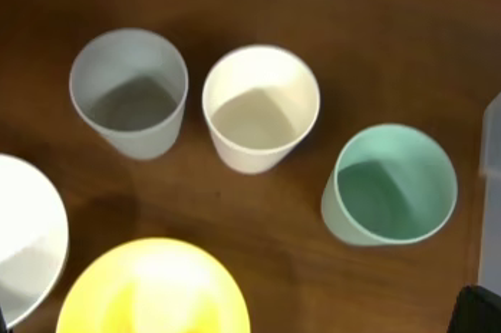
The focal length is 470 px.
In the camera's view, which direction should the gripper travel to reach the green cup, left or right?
right
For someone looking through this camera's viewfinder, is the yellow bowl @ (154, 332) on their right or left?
left
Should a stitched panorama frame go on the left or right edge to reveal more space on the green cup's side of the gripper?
right
